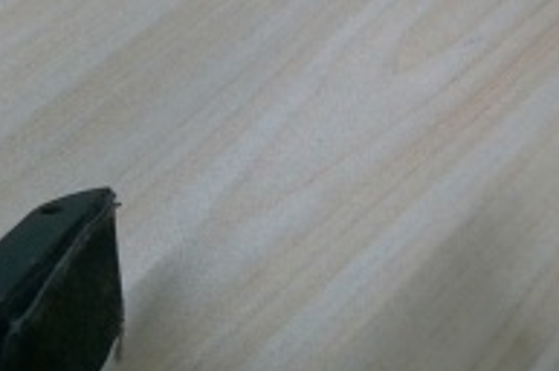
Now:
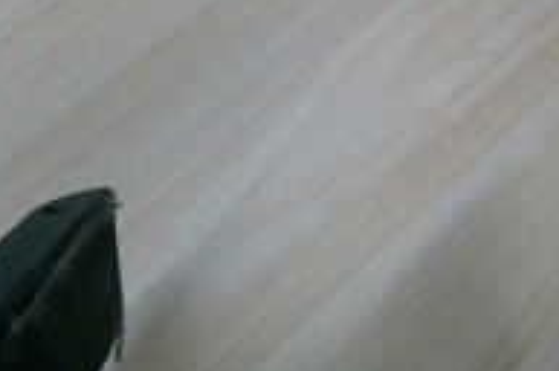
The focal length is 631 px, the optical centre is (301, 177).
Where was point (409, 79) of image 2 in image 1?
[404, 65]
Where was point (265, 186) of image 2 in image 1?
[255, 175]
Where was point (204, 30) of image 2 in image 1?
[193, 15]
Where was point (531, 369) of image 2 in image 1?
[527, 360]
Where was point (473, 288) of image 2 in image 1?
[468, 278]
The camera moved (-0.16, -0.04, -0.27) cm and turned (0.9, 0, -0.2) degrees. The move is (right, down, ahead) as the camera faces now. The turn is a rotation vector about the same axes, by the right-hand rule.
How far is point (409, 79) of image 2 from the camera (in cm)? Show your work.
Same point in image 1: (404, 65)
Lens distortion: small
Without the rotation = (404, 65) rotated by (-0.9, 0, 0.2) degrees = (404, 76)
Shift in x = 404 − 409 = -5 px, too small to triangulate
Estimated depth ≈ 13.7 cm
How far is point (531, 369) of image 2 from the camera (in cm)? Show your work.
Same point in image 1: (527, 360)
Lens distortion: small
Without the rotation = (527, 360) rotated by (-0.9, 0, 0.2) degrees = (527, 372)
Shift in x = 527 − 531 = -4 px, too small to triangulate
Estimated depth ≈ 11.2 cm
